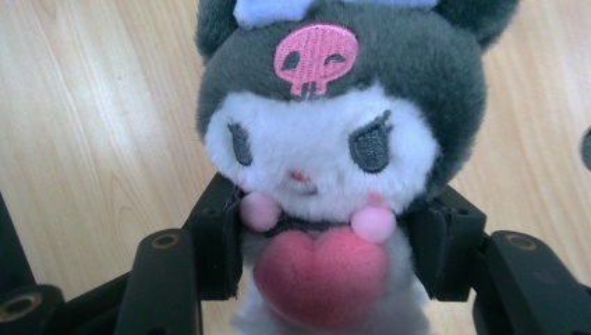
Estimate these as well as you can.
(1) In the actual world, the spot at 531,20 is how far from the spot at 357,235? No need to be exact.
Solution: 29 centimetres
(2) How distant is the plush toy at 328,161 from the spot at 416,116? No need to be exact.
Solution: 2 centimetres
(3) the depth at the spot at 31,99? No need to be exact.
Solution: 26 centimetres
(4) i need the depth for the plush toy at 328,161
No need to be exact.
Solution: 7 centimetres
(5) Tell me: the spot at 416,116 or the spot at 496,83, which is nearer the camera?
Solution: The spot at 416,116
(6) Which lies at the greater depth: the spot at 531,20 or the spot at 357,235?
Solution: The spot at 531,20
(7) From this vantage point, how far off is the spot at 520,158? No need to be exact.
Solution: 26 centimetres
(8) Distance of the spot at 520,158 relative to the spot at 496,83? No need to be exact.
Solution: 7 centimetres
